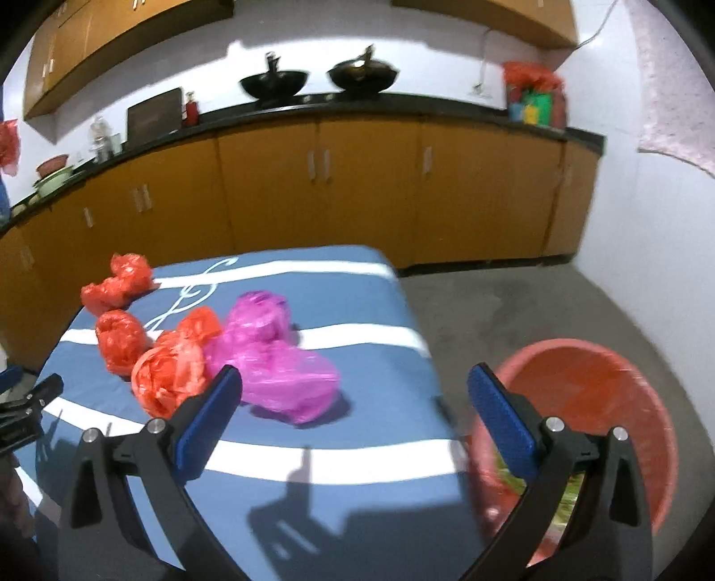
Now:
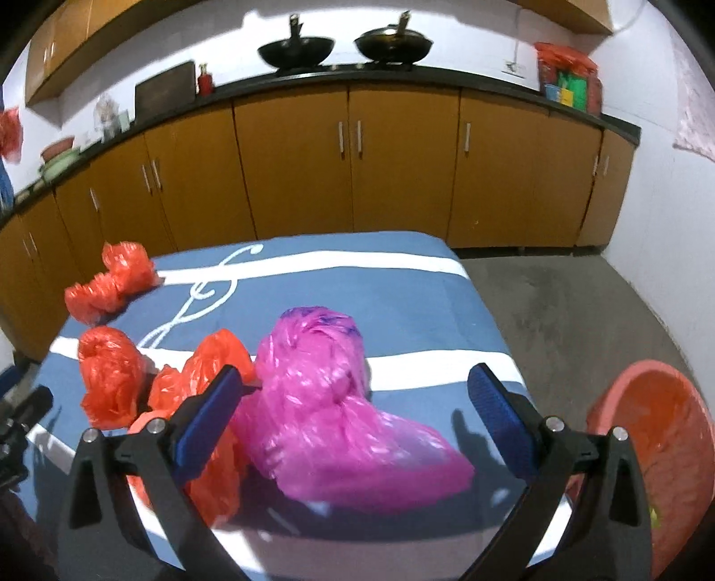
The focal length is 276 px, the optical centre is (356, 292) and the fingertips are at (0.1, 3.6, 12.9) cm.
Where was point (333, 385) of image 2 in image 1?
[263, 329]
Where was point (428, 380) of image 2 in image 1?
[340, 342]
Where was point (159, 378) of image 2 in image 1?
[159, 338]
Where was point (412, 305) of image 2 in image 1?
[339, 296]
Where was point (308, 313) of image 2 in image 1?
[255, 294]
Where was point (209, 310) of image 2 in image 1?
[195, 304]
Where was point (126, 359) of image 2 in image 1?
[135, 329]
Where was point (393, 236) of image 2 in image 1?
[336, 248]
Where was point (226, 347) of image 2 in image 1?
[205, 315]
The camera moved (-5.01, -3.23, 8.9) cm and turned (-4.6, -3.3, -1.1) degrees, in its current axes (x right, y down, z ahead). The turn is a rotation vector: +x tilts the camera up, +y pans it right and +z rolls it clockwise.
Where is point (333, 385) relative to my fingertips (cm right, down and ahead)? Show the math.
Match in image 1: (263, 329)
Lens distortion: small
Corrected for the turn = (263, 329) rotated by (4.6, 3.3, 1.1) degrees = (281, 305)
Disparity in y = 305 − 385 = -80 px
Pixels from centre = 305 − 292 = 13 px
Depth = (focal length × move down − pixels from centre × move ahead) ÷ disparity = (276 × (-3.23) − 13 × 8.9) ÷ (-80) = (-891.48 − 115.7) ÷ (-80) = -1007.18 ÷ (-80) = 12.6 cm
Right of the camera ≈ -1.1 cm
Down from the camera ≈ 4.4 cm
From the fingertips = (right, down, depth) − fingertips = (-1.1, 4.4, 12.6) − (0.1, 3.6, 12.9) = (-1.2, 0.8, -0.3) cm
Between the fingers? yes
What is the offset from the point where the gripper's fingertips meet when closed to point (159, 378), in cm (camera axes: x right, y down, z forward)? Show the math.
Match in image 1: (159, 338)
Lens distortion: too large to triangulate
Estimated depth ≈ 13.7 cm
Right of the camera ≈ -12.6 cm
Down from the camera ≈ 5.5 cm
From the fingertips = (right, down, depth) − fingertips = (-12.6, 5.5, 13.7) − (0.1, 3.6, 12.9) = (-12.7, 1.9, 0.8) cm
Between the fingers? no
